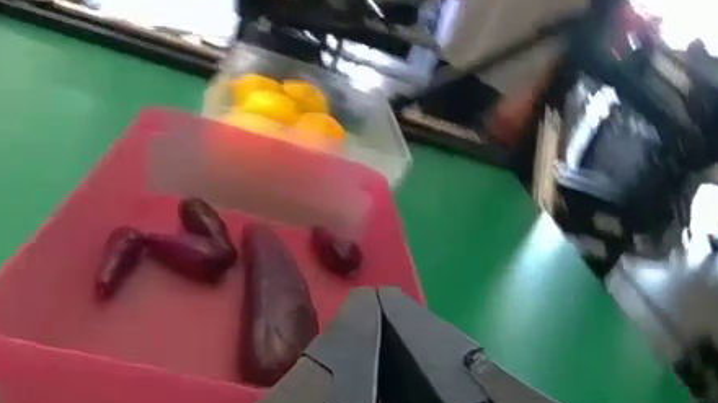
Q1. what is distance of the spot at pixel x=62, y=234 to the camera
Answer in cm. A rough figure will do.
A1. That's 24 centimeters.

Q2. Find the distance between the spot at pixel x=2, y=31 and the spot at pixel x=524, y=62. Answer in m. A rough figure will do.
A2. Best guess: 0.68 meters.

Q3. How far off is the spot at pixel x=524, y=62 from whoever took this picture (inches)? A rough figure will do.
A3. The camera is 31 inches from the spot at pixel x=524, y=62.

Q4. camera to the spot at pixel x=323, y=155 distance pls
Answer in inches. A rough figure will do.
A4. Somewhere near 16 inches.

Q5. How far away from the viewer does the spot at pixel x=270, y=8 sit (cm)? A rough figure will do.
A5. 53 centimeters from the camera.

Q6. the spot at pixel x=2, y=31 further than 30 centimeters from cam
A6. Yes.

